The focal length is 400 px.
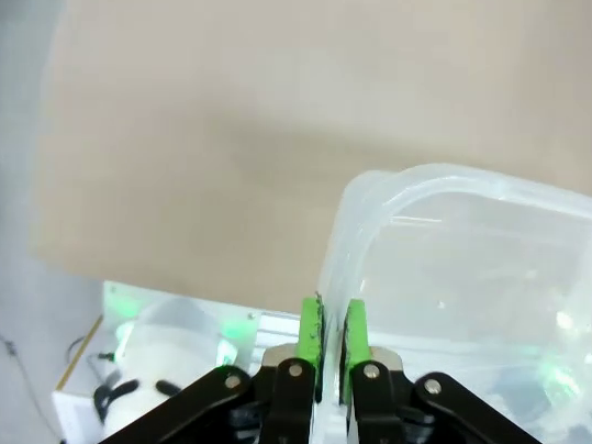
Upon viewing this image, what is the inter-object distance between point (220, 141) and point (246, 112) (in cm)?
3.7

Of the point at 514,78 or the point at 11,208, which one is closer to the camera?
the point at 514,78

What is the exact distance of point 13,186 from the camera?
1.209 meters

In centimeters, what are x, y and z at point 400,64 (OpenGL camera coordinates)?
(10.3, 15.7, -36.6)

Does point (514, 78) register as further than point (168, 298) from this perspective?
No

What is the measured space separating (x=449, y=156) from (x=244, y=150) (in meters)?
0.214

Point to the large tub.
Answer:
(486, 245)

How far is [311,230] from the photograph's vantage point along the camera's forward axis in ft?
1.344

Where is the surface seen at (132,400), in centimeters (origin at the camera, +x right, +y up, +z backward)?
(-17.9, -19.3, -37.8)

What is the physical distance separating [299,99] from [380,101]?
0.081 meters

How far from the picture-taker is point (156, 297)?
540 millimetres

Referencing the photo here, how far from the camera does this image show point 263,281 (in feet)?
1.387

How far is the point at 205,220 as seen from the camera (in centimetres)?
39.8

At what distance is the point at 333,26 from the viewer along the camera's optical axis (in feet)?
1.151

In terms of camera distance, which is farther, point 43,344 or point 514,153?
point 43,344

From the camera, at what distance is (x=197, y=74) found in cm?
35.5

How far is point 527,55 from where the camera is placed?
36.8cm

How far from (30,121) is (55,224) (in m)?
1.080
